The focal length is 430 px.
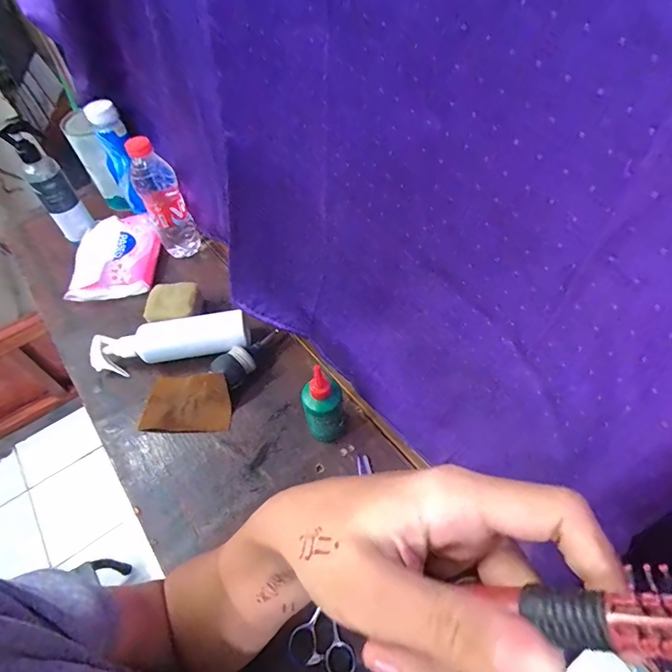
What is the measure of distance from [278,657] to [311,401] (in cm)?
23.8

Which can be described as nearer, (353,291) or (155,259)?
(353,291)

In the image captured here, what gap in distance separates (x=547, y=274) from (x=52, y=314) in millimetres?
661

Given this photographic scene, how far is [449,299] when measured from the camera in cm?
28.4

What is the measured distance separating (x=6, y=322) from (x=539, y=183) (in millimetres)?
1671

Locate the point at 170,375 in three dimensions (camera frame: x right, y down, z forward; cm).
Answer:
(-21.0, 5.0, 54.1)

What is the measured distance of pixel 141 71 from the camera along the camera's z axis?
523 mm

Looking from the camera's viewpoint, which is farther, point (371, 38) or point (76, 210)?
point (76, 210)

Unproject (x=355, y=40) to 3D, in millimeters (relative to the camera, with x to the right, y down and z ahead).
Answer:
(10, -161, 232)

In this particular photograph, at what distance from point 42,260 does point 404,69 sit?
841mm

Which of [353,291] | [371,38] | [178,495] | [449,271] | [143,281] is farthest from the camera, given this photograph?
[143,281]

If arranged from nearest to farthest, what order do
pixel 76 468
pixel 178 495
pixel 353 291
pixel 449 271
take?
pixel 449 271 < pixel 353 291 < pixel 178 495 < pixel 76 468

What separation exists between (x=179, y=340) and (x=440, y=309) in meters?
0.363

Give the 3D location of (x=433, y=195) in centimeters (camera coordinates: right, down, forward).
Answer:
(5.5, -8.0, 24.3)

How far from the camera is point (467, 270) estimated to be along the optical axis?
0.252 m

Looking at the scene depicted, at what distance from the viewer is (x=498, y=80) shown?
0.176 m

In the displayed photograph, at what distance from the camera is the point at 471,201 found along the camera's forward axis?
0.224 m

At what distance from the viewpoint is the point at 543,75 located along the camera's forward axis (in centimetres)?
15.9

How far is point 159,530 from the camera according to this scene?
0.433 metres

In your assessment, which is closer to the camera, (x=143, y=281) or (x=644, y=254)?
(x=644, y=254)

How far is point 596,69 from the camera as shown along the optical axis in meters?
0.144

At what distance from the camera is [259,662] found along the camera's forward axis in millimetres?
402

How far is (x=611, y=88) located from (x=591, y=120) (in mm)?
12
